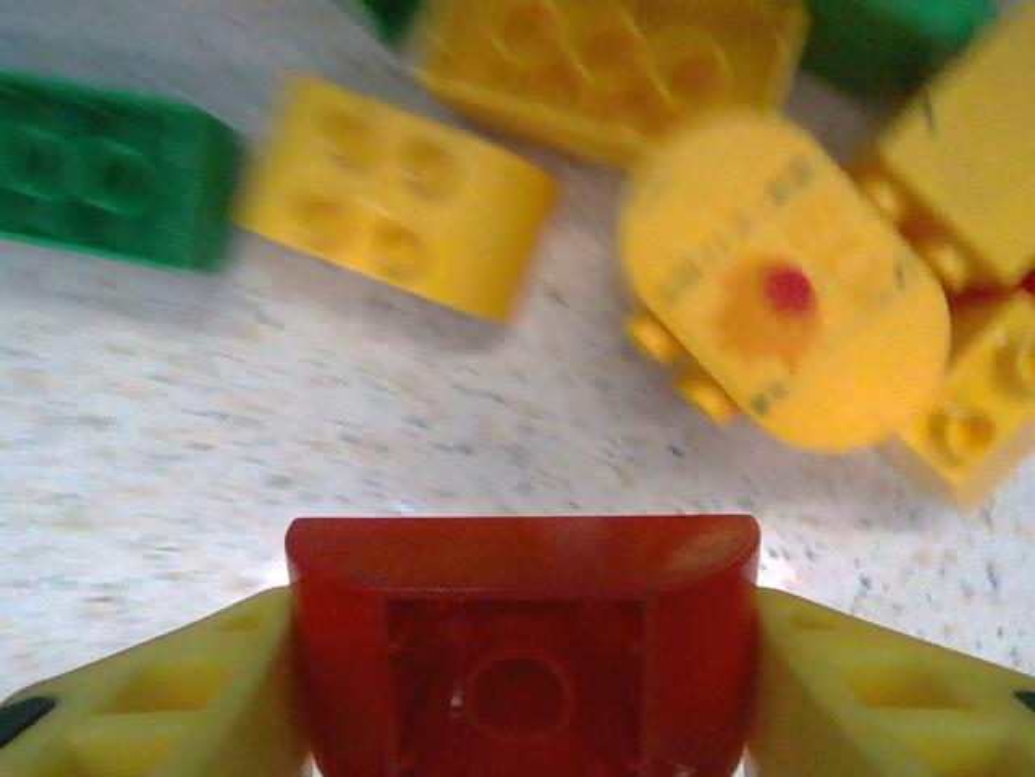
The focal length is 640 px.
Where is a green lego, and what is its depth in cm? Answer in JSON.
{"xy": [105, 162], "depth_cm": 12.3}
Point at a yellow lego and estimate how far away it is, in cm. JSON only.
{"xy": [397, 195], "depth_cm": 12.1}
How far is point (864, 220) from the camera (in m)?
0.105
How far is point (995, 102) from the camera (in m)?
0.101
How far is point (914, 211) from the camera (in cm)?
10.7
